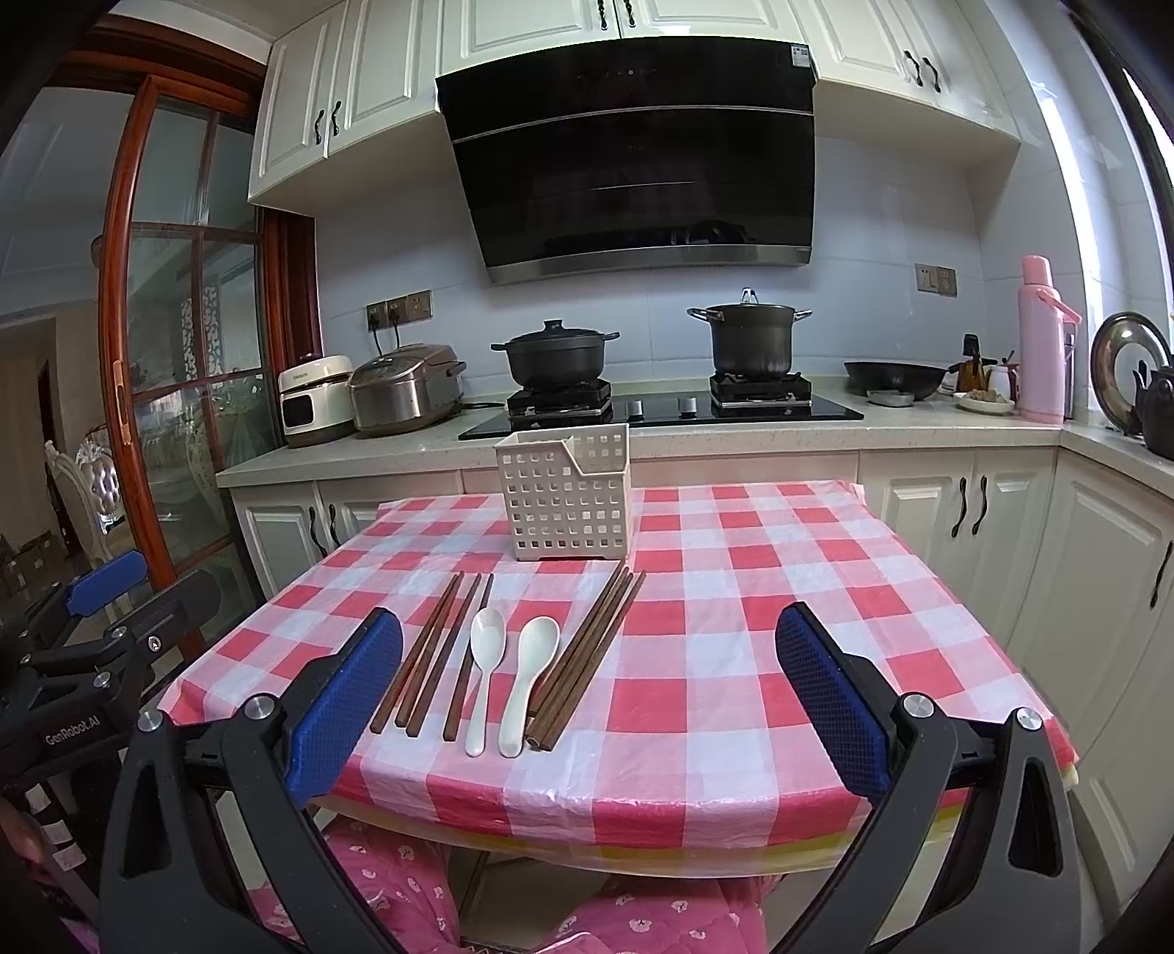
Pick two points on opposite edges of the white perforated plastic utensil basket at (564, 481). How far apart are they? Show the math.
Actual size: about 14.4 cm
Opposite edges: (505, 498), (628, 490)
Size in pixels = sqrt((628 - 505)^2 + (498 - 490)^2) = 123 px
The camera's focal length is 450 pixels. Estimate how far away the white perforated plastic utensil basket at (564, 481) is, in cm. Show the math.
Depth = focal length * actual size / size in pixels = 450 * 14.4 / 123 = 52.7 cm
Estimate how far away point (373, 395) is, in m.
1.012
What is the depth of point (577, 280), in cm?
123.6
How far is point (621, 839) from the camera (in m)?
0.222
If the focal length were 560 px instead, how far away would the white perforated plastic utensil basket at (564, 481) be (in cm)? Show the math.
Depth = focal length * actual size / size in pixels = 560 * 14.4 / 123 = 65.6 cm
